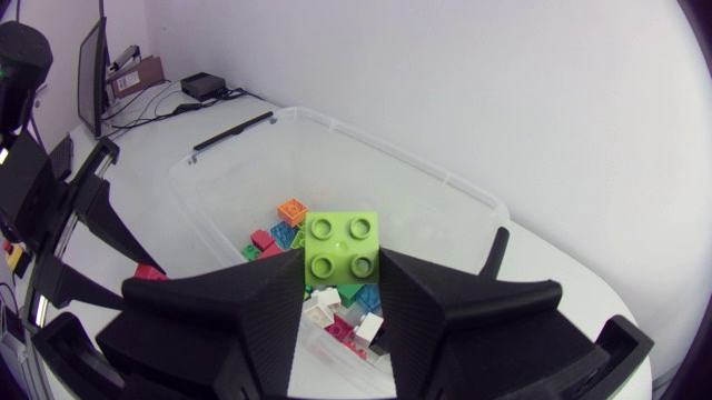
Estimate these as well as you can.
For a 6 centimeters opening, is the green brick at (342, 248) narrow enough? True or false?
True.
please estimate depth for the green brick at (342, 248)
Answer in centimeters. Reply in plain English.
Along the camera's viewing axis, the green brick at (342, 248) is 10.0 centimeters out.
